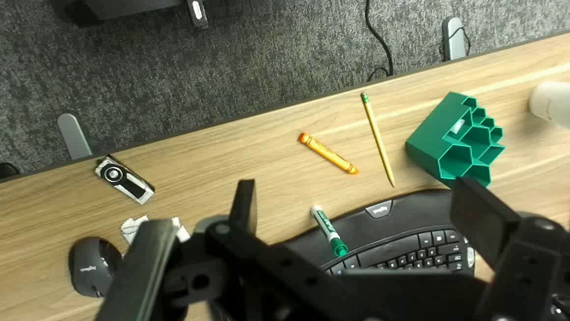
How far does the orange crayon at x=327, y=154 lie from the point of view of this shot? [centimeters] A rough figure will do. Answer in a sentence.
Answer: The camera is separated from the orange crayon at x=327, y=154 by 56 centimeters.
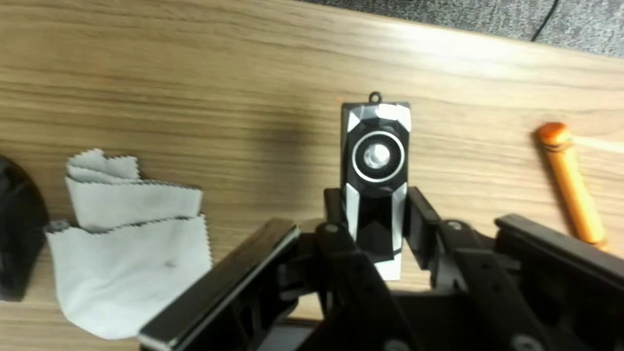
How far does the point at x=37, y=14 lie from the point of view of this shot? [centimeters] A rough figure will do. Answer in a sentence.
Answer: The camera is separated from the point at x=37, y=14 by 20 centimeters.
